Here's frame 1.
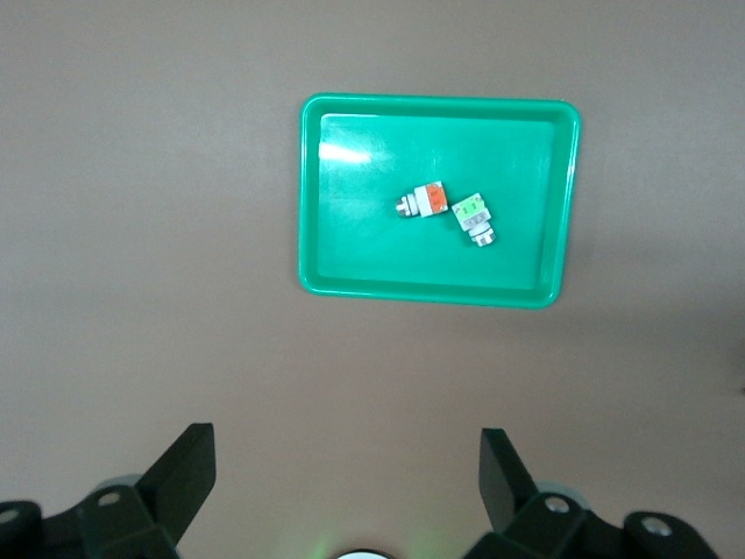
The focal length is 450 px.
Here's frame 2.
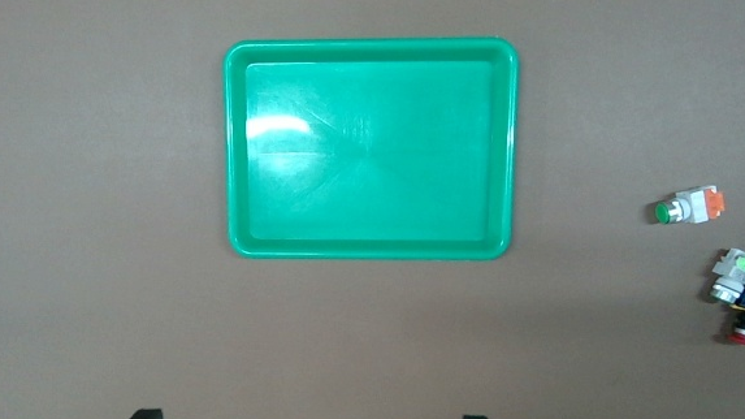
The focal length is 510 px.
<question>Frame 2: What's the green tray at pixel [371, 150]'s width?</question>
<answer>About 13.4in across.</answer>
